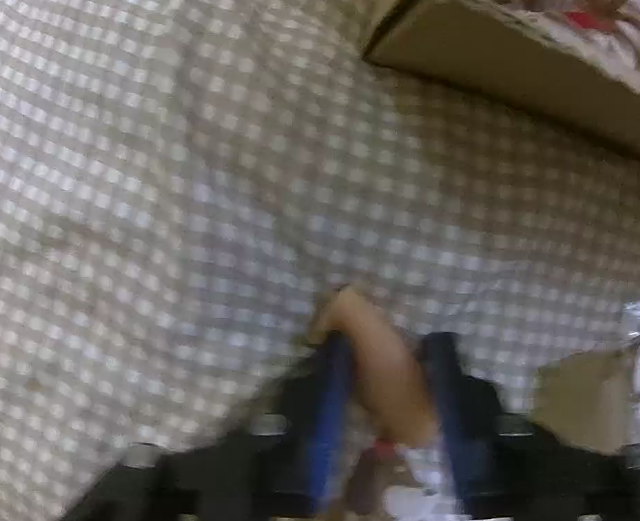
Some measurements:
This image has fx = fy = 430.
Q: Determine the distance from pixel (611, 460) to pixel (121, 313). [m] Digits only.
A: 0.126
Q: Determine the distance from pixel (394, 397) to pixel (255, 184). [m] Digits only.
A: 0.068
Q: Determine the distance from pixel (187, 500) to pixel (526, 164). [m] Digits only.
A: 0.123
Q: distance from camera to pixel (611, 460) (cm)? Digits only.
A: 6.3
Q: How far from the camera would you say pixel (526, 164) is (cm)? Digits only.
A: 11.3
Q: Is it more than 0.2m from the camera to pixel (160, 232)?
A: no
